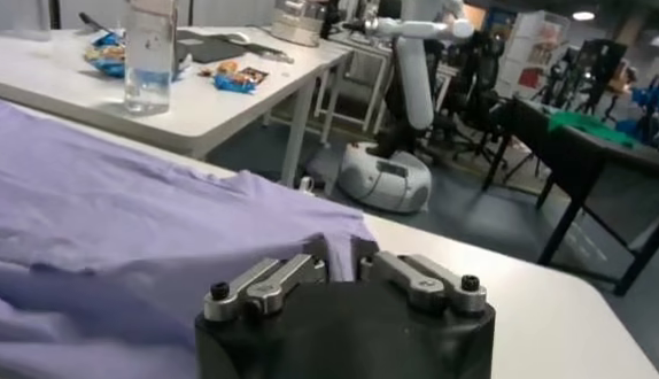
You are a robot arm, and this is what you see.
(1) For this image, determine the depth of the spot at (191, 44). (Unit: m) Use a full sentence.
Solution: The spot at (191, 44) has a depth from the camera of 1.211 meters.
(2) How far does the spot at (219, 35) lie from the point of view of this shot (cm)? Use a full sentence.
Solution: Seen from the camera, the spot at (219, 35) lies at a depth of 155.8 centimeters.
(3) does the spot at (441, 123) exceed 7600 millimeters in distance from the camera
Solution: no
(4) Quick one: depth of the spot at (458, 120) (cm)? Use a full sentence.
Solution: In this image, the depth of the spot at (458, 120) is roughly 384.5 centimeters.
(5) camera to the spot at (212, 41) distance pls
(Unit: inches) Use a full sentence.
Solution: The range from the camera to the spot at (212, 41) is 53.0 inches.
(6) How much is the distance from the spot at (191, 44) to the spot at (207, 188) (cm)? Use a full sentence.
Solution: In the real scene, the spot at (191, 44) and the spot at (207, 188) are separated by 91.7 centimeters, point to point.
